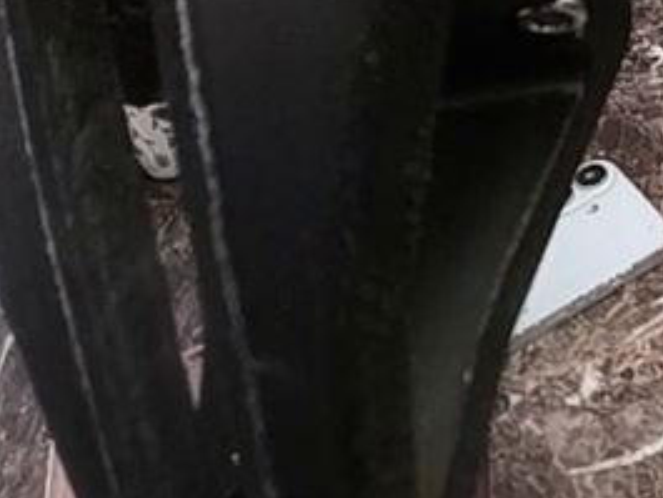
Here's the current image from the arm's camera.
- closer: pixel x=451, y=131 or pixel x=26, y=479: pixel x=451, y=131
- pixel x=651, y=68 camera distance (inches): 16.5
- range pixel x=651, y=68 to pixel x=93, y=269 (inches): 16.3
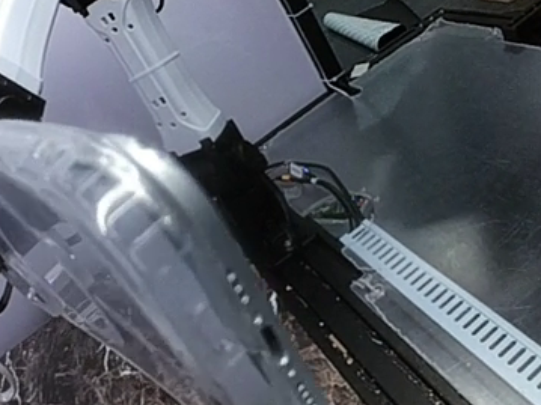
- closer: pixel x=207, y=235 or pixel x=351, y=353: pixel x=207, y=235
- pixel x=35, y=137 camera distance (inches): 3.3
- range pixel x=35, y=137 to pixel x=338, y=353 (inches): 15.9
